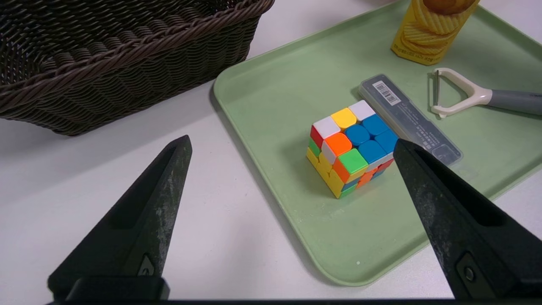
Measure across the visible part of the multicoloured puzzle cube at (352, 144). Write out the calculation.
True size ≈ 7.3 cm
Opposite edges: (317, 170), (384, 122)
Size in pixels = √((384 − 317)² + (170 − 122)²) = 82 px
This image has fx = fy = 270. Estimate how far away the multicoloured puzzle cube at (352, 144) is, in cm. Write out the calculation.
Depth = focal length × true size / size in pixels = 270 × 7.3 / 82 = 24.0 cm
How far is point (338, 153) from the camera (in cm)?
21.6
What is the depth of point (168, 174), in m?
0.094
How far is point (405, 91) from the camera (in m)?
0.316
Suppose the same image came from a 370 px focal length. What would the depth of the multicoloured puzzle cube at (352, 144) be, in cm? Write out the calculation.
Depth = focal length × true size / size in pixels = 370 × 7.3 / 82 = 32.9 cm
